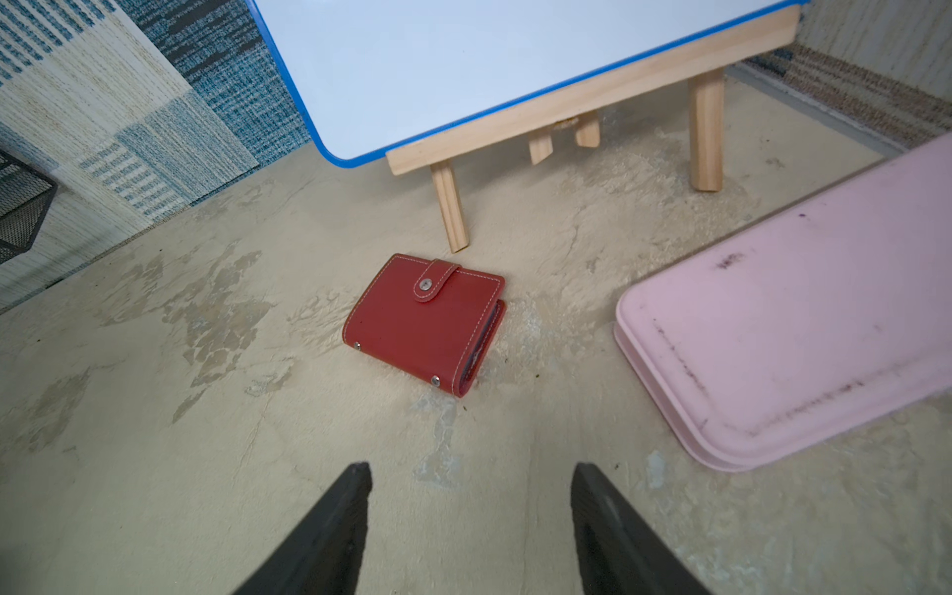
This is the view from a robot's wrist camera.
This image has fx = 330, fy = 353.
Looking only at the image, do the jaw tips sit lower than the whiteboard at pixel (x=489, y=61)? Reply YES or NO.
YES.
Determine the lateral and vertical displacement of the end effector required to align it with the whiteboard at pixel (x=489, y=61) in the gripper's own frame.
Right: 0.9 centimetres; up: 11.5 centimetres.
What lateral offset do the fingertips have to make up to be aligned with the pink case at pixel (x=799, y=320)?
Right: 14.5 centimetres.
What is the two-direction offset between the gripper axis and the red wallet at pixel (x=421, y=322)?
Left: 3.5 centimetres; down: 3.1 centimetres.
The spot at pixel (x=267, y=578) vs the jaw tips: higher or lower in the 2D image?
Lower.
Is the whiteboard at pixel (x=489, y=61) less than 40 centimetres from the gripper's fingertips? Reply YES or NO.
YES.
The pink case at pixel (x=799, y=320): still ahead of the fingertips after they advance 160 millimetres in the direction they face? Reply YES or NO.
NO.
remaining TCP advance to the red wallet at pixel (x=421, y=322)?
Roughly 13.6 centimetres.
